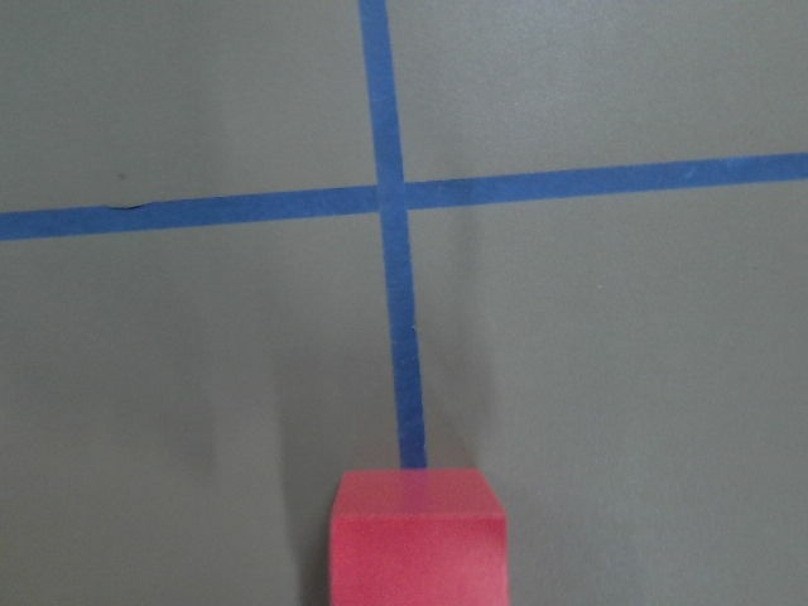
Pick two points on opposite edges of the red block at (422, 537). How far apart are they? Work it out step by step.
Real span ≈ 4.9 cm
Opposite edges: (331, 537), (505, 537)
Span in pixels = 505 - 331 = 174 px
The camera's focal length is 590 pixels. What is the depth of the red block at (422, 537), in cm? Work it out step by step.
Depth = focal length * real span / span in pixels = 590 * 4.9 / 174 = 16.6 cm
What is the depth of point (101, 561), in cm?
22.1
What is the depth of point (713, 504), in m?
0.225
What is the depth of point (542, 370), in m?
0.224
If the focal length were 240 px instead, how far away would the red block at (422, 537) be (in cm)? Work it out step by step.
Depth = focal length * real span / span in pixels = 240 * 4.9 / 174 = 6.8 cm
